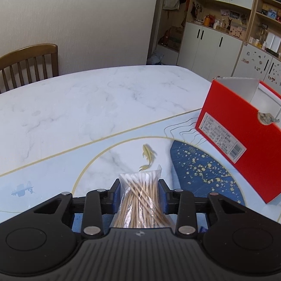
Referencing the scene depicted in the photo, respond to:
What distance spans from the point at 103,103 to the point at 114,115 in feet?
0.159

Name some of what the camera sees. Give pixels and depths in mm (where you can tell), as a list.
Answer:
- open red cardboard box (256, 138): 196 mm
- white marble-patterned table (76, 104): 321 mm
- clear plastic bag (139, 199)
- table mat (202, 170): 233 mm
- small golden fish (148, 155): 245 mm
- wooden chair (25, 54): 635 mm

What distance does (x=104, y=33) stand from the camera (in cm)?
87.8

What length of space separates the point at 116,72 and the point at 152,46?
9.299 ft

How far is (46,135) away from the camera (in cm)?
24.5

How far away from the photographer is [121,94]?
36.3 cm

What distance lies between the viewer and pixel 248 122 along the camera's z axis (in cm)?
20.3

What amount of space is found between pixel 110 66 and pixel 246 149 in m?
1.105

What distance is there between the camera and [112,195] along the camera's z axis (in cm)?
9.9

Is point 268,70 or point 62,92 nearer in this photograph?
point 62,92

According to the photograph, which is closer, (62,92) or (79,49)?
(62,92)

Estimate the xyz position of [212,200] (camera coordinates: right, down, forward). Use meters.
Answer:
(0.041, 0.034, 0.081)

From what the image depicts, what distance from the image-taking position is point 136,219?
11.6 centimetres

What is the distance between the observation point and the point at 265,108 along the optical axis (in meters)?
0.359

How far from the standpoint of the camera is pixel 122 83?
1.336 ft

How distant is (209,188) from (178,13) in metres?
3.034

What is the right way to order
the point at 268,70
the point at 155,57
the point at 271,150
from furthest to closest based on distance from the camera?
1. the point at 155,57
2. the point at 268,70
3. the point at 271,150

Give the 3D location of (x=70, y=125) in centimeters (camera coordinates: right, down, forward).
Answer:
(-12.8, -2.8, 27.2)
